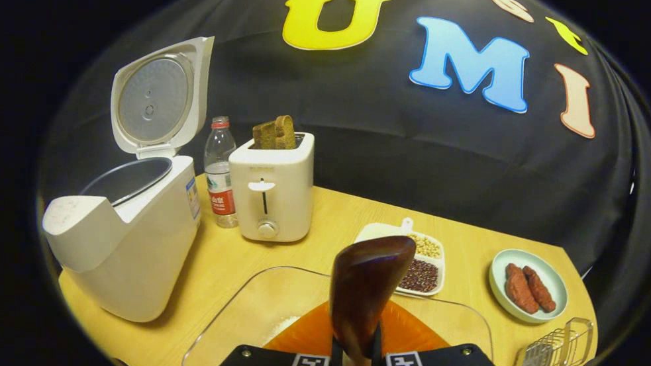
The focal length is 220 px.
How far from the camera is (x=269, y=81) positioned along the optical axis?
1.878ft

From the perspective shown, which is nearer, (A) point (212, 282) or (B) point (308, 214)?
(A) point (212, 282)

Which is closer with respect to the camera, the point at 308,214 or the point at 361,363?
the point at 361,363

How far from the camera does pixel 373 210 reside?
46.8 centimetres

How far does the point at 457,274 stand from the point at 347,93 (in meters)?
0.542

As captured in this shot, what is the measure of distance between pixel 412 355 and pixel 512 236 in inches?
21.79

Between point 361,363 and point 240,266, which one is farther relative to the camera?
point 240,266

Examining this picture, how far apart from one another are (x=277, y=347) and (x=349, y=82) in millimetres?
607

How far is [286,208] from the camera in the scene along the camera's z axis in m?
0.299

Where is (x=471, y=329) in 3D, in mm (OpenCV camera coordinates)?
(188, 215, 167)

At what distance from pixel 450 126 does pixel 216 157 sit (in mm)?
539

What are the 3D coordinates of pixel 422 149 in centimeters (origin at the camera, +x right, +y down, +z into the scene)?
(25.4, -10.7, 52.4)

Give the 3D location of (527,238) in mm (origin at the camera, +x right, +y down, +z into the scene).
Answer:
(660, 183, 445)

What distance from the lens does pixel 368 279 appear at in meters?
0.064

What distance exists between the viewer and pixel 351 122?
1.840 feet

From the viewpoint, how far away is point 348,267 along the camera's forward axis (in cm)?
6.6

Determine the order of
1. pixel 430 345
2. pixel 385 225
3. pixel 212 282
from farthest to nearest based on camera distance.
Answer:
pixel 385 225, pixel 212 282, pixel 430 345

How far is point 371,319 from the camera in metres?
0.068

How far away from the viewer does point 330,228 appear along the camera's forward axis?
0.392 metres

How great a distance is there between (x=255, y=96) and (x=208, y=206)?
40.3 cm

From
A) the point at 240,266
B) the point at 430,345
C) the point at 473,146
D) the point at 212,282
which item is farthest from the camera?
the point at 473,146

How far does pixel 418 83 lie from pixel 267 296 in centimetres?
60.9

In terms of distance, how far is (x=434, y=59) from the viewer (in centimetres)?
42.9
